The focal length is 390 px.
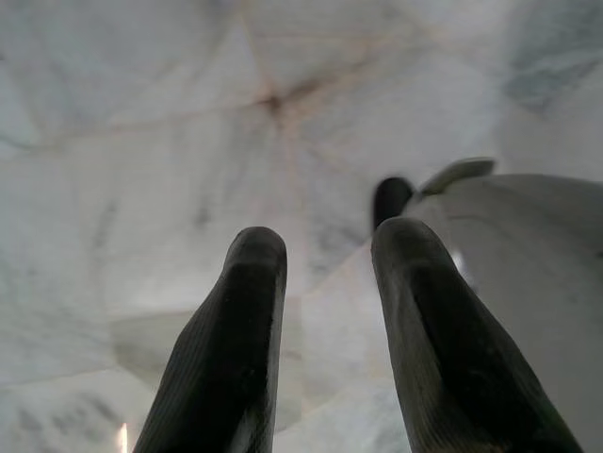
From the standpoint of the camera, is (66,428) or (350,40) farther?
(66,428)

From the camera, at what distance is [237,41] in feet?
1.969

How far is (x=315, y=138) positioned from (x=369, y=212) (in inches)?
5.81

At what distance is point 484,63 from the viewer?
1.907ft

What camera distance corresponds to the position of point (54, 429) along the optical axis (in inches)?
27.94

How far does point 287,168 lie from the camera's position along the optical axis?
2.026ft

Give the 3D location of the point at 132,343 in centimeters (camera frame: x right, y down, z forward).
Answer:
(-30.5, 21.0, 67.5)

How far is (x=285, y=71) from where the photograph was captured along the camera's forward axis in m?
0.601

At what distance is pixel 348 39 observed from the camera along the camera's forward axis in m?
0.589

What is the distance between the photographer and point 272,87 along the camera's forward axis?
0.605 m

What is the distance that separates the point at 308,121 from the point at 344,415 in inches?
19.90

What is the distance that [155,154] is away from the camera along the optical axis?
62.8 cm

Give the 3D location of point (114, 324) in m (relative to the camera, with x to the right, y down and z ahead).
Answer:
(-0.336, 0.176, 0.673)

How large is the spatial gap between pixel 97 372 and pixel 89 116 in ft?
1.476

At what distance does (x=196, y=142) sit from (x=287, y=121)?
153 mm

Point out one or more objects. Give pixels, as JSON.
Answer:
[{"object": "marble floor", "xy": [140, 142]}]

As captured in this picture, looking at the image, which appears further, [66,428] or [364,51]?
[66,428]
